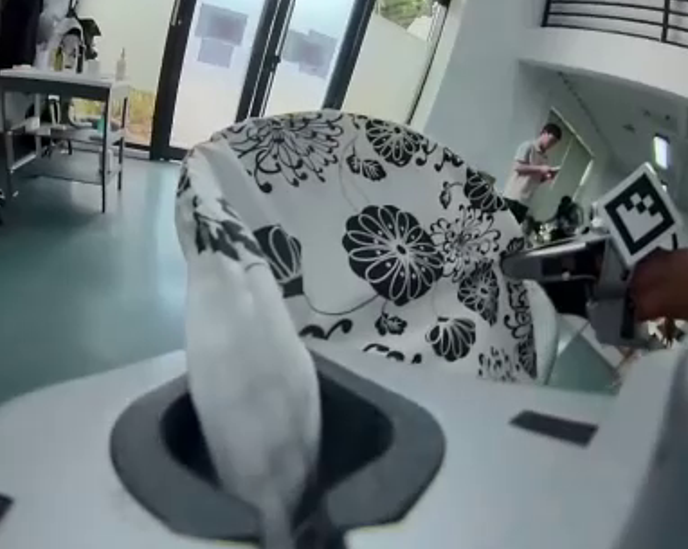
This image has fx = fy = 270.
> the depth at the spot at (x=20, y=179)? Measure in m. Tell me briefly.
Roughly 0.89 metres from the viewpoint.
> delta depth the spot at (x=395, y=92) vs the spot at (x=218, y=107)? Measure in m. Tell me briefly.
Estimated 0.63 metres.
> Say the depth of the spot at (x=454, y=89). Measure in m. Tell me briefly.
Depth: 2.41 metres.
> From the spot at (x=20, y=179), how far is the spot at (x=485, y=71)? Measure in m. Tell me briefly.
About 4.33 metres.
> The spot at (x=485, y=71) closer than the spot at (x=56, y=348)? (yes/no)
no
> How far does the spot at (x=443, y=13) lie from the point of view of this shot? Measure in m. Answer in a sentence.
That's 2.06 metres.
